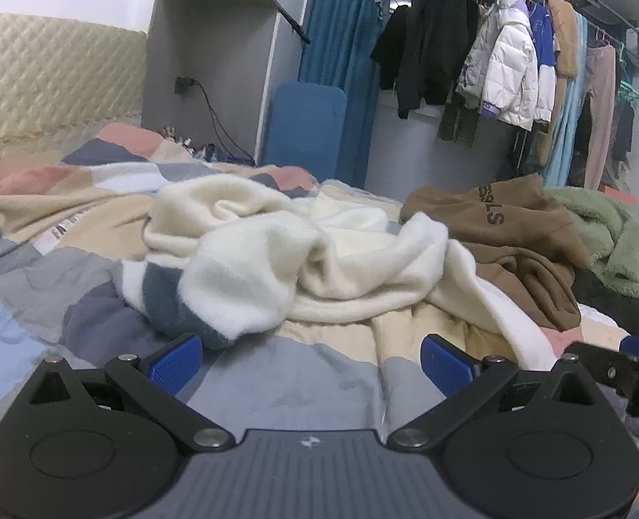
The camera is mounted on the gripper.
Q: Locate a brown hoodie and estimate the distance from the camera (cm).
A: [507, 227], 63 cm
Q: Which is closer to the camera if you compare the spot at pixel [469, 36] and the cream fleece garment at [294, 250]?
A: the cream fleece garment at [294, 250]
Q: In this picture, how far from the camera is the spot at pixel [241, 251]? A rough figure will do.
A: 34 cm
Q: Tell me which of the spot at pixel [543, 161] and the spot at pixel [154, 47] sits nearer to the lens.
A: the spot at pixel [154, 47]
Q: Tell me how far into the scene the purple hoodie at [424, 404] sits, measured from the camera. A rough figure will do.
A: I can't tell, because I don't see any purple hoodie.
